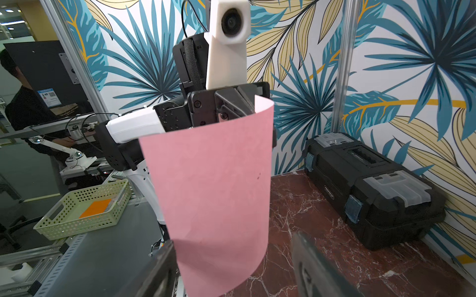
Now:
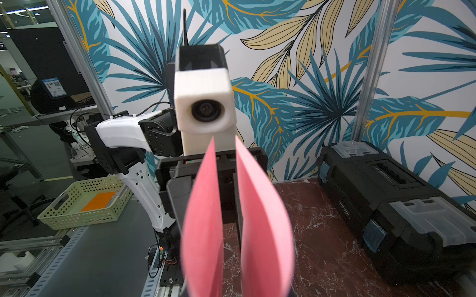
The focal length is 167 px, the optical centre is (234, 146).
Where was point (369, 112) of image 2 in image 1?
[343, 107]
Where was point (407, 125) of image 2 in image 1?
[374, 115]
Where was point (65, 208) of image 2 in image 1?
[60, 218]
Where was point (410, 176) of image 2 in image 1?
[379, 157]
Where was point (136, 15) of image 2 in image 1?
[133, 29]
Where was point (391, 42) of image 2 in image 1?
[355, 47]
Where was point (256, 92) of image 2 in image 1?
hidden
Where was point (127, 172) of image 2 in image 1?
[135, 168]
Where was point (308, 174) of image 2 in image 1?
[296, 167]
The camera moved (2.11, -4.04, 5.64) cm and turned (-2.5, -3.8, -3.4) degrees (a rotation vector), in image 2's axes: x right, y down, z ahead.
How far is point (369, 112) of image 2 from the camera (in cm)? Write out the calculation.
Match in image 1: (343, 107)
Lens distortion: small
Without the rotation = (343, 107) rotated by (2.5, 3.8, 3.4) degrees = (363, 104)
Shift in y = 104 − 112 = -8 px, too small to triangulate
Estimated depth ≈ 67.6 cm
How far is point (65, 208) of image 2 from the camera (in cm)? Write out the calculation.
Match in image 1: (60, 218)
Lens distortion: small
Without the rotation = (60, 218) rotated by (2.5, 3.8, 3.4) degrees = (81, 196)
Shift in x = 81 − 65 = 16 px
Pixels from centre = 81 − 234 = -153 px
Depth = (focal length × move right − pixels from centre × move ahead) ÷ shift = (167 × 2.11 − (-153) × 5.64) ÷ 16 = (352.37 − (-862.92)) ÷ 16 = 1215.29 ÷ 16 = 76.0 cm
